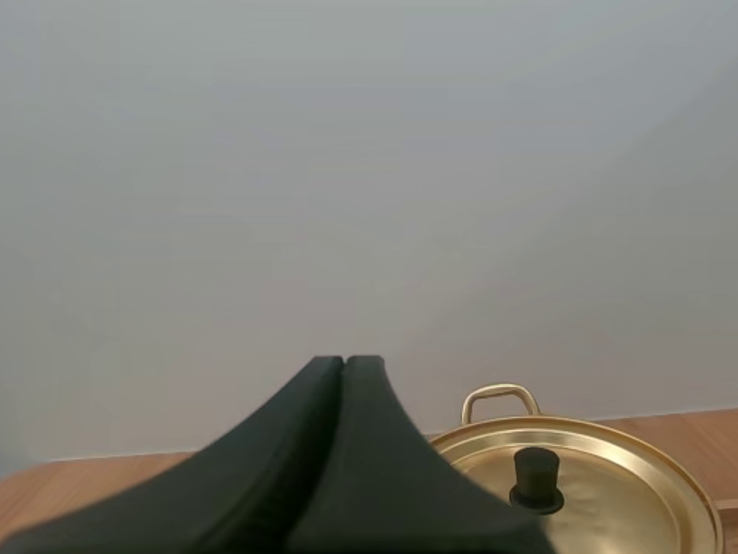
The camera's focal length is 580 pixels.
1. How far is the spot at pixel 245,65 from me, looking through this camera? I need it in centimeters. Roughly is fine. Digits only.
44
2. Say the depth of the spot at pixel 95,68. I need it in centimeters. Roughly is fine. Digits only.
44
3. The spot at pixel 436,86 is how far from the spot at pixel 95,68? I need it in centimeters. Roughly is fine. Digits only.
26
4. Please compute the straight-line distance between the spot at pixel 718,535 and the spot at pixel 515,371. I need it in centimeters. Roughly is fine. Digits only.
25
